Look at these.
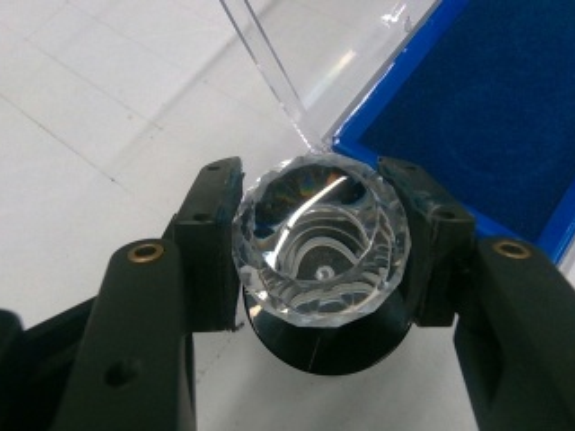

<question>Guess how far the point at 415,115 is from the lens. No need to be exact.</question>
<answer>As far as I can tell, the point at 415,115 is 14 cm from the camera.</answer>
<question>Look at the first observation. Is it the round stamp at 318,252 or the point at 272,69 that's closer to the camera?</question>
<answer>Weighing the round stamp at 318,252 against the point at 272,69 for camera distance, the nearer is the round stamp at 318,252.</answer>
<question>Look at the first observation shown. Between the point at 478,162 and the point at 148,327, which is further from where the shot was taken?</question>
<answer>Between the point at 148,327 and the point at 478,162, the more distant from the lens is the point at 478,162.</answer>
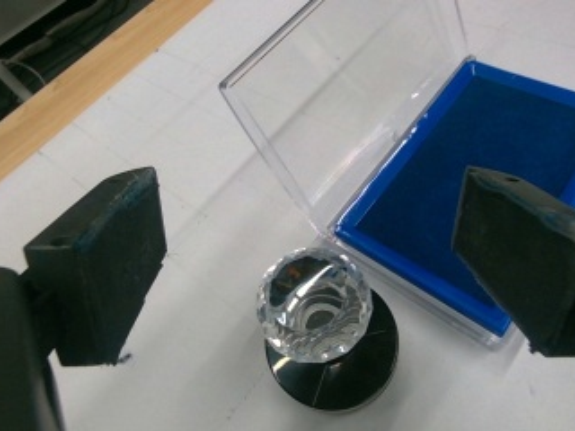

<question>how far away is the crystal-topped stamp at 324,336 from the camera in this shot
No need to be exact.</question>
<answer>The range from the camera to the crystal-topped stamp at 324,336 is 11 cm.</answer>
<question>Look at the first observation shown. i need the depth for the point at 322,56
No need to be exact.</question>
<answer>Along the camera's viewing axis, the point at 322,56 is 17 cm out.</answer>
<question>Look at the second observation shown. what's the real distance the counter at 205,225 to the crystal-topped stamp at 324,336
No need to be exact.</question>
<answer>The Euclidean distance from the counter at 205,225 to the crystal-topped stamp at 324,336 measures 12 cm.</answer>
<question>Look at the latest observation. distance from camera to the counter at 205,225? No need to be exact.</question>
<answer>Looking through the camera, the counter at 205,225 is about 22 cm away.</answer>
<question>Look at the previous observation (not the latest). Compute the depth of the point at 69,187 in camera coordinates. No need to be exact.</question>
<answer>The depth of the point at 69,187 is 17 cm.</answer>
